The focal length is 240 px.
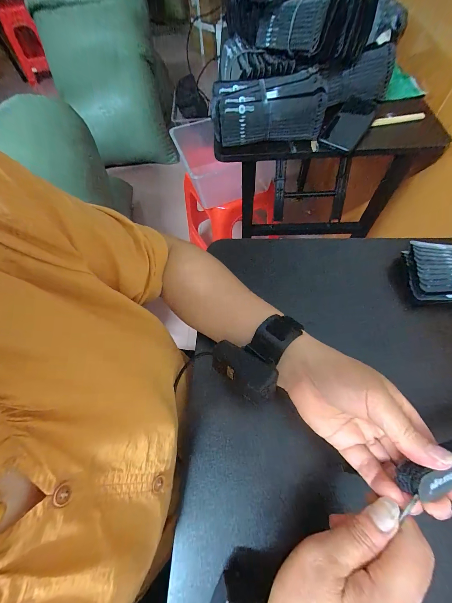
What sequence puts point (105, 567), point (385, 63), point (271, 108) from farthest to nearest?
1. point (385, 63)
2. point (271, 108)
3. point (105, 567)

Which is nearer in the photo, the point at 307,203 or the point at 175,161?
the point at 307,203

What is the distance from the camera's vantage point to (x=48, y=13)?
45.51 inches

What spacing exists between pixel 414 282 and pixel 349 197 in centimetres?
42.2

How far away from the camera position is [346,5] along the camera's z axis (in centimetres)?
43.8

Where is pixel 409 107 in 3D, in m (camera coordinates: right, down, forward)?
(0.400, -0.422, 0.533)

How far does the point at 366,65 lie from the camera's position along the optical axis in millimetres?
513

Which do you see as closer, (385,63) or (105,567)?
(105,567)

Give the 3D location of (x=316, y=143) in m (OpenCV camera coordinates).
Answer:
(0.188, -0.328, 0.508)

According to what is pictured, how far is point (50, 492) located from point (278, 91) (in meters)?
0.629

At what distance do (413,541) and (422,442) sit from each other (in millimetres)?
61

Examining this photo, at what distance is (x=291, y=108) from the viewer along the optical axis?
1.521ft

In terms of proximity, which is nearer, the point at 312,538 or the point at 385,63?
the point at 312,538

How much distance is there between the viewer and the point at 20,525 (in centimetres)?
15.0

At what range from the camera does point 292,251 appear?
40.9 centimetres

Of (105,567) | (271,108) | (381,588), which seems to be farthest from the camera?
(271,108)

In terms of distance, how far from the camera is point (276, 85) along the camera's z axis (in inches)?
17.85

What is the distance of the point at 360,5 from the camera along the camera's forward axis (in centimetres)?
44.1

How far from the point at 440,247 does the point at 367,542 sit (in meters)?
0.356

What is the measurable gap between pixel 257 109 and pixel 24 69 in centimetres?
234.8

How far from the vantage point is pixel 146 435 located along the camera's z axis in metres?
0.218

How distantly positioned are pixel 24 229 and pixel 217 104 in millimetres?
455

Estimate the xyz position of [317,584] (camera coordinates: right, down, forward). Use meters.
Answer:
(0.056, 0.174, 0.150)
